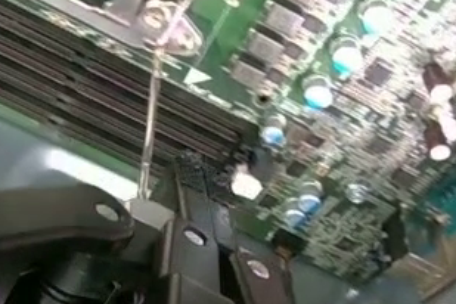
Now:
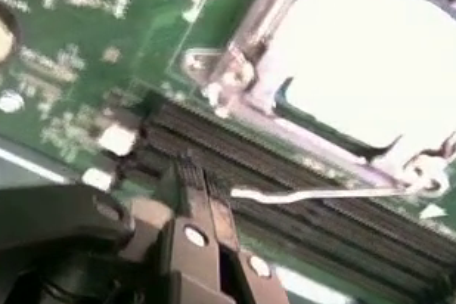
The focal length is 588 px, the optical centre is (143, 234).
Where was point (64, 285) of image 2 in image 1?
moved
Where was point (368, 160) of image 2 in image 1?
[100, 4]
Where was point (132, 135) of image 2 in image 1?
out of view
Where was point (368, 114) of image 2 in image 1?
out of view
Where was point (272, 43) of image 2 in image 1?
out of view
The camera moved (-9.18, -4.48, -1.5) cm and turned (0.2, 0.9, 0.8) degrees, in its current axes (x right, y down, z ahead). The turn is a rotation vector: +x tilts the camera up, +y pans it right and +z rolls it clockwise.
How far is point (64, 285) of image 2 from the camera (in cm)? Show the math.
Same point in image 1: it moved, so can't triangulate
Estimated depth ≈ 10.8 cm
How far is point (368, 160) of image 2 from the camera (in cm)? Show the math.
Same point in image 1: (100, 4)
Lens distortion: small
Corrected for the turn = (100, 4) rotated by (-0.2, -0.9, -0.8) degrees = (88, 7)
Disparity in x = 88 − 368 = -280 px
Pixels from centre = 88 − 143 = -55 px
Depth = (focal length × move right − pixels from centre × move ahead) / disparity = (588 × (-9.18) − (-55) × (-1.5)) / (-280) = (-5397.84 − 82.5) / (-280) = -5480.34 / (-280) = 19.6 cm
